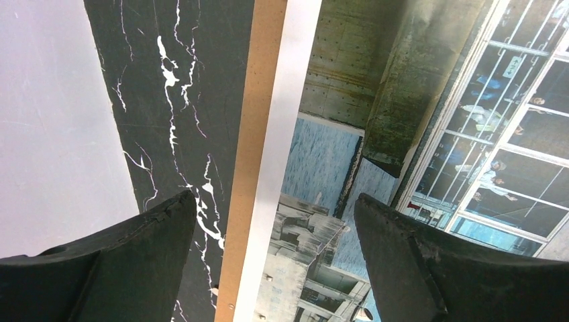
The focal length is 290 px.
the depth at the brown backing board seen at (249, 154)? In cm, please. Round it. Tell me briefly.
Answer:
Maybe 16cm.
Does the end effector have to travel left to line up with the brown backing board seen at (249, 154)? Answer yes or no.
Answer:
yes
